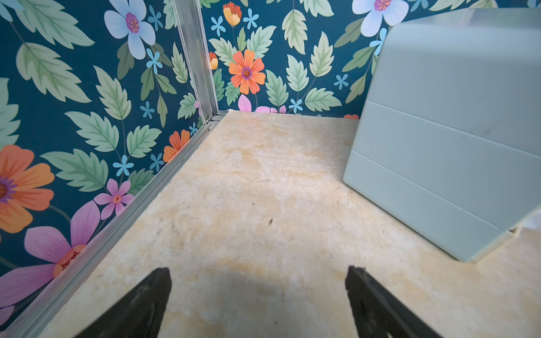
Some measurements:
Q: How far away does the surface at 421,132 sit from the point where this was shot?
A: approx. 158 millimeters
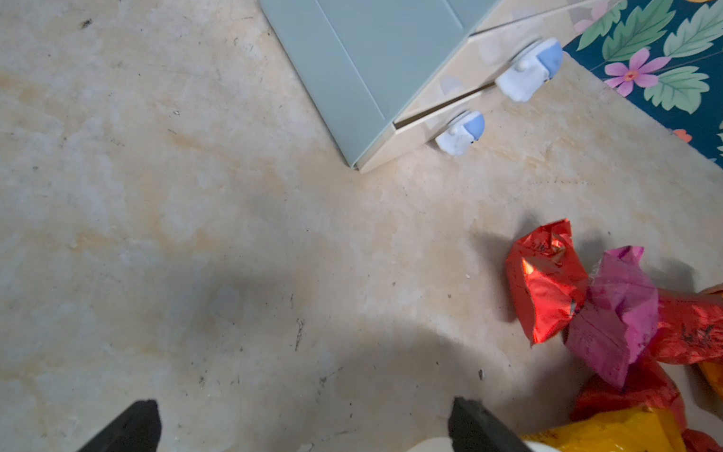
Q: How far away does the surface at 98,248 sit from the point where this was shot?
A: approx. 140 millimeters
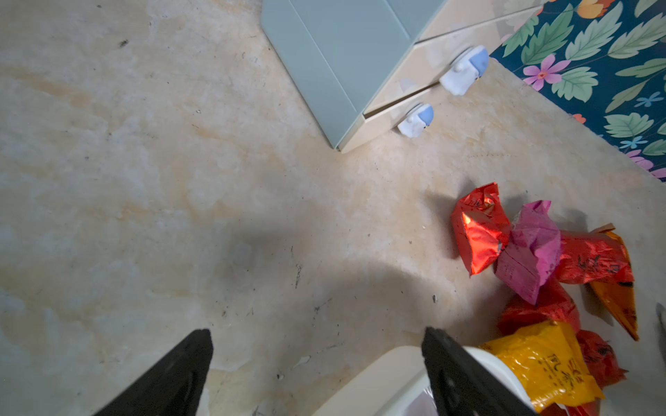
Q: How far away does the surface at 501,231 sit from the point where this was shot?
A: approx. 205 millimeters
